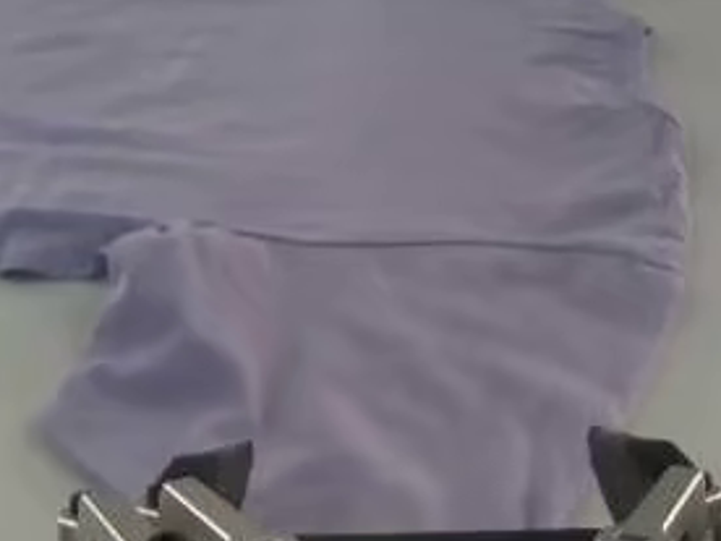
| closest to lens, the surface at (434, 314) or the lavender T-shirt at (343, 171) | surface at (434, 314) |
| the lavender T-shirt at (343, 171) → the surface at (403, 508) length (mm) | 183 |
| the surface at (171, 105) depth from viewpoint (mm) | 441 |
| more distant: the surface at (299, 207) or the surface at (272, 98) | surface at (272, 98) |
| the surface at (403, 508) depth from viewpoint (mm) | 249 |
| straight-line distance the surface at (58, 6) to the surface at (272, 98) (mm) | 189 |
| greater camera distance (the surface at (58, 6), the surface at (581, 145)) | surface at (58, 6) |
